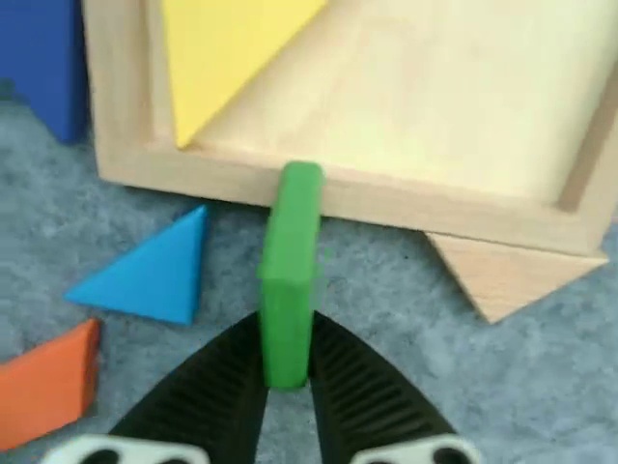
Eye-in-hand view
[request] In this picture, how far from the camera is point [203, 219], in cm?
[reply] 10.6
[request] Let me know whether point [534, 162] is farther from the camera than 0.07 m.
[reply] Yes.
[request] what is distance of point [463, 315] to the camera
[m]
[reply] 0.125
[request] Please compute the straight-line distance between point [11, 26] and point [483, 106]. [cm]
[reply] 10.0
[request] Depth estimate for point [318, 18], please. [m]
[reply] 0.090
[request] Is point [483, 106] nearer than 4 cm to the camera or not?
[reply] No.
